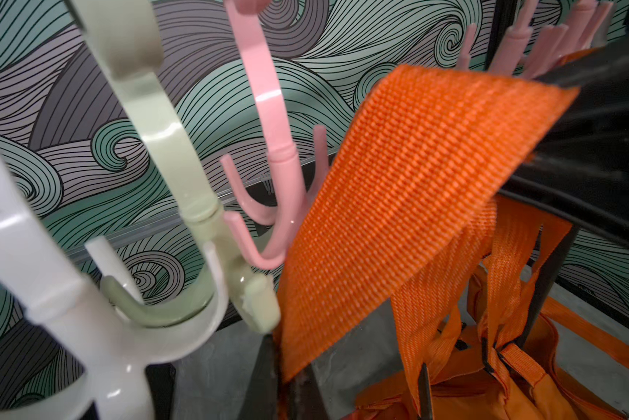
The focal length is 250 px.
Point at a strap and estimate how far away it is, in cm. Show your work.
Position in the image: (443, 133)
Edge pixels: (298, 371), (485, 73)
Apparent size = sqrt((485 - 298)**2 + (371 - 73)**2) = 352 px
True size ~ 8.6 cm
Depth = focal length * true size / apparent size = 250 * 8.6 / 352 = 6.1 cm
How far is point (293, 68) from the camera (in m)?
0.546
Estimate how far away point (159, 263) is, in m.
0.657
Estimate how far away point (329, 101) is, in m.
0.603
